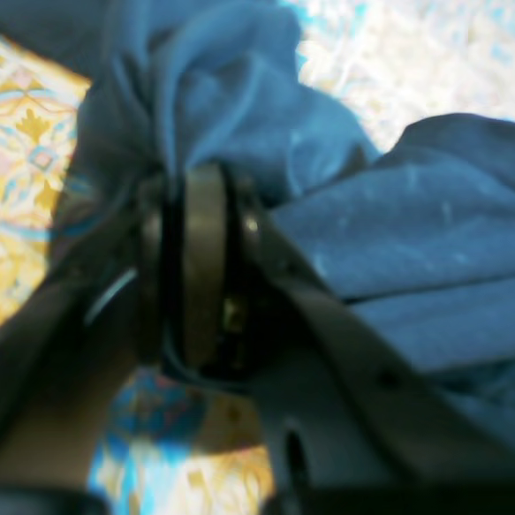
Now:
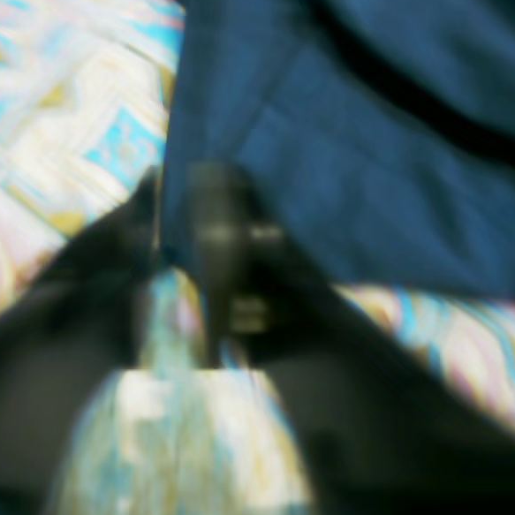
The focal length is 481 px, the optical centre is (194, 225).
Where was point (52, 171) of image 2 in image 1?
out of view
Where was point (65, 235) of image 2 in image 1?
out of view
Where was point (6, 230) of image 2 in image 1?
out of view
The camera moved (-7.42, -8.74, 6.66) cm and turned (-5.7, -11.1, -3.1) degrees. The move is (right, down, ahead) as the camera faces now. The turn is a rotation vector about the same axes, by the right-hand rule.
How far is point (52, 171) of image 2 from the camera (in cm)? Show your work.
In image 1: out of view, so can't triangulate
Estimated depth ≈ 18.3 cm
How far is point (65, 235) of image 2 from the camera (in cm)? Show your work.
In image 1: out of view, so can't triangulate
Estimated depth ≈ 17.7 cm
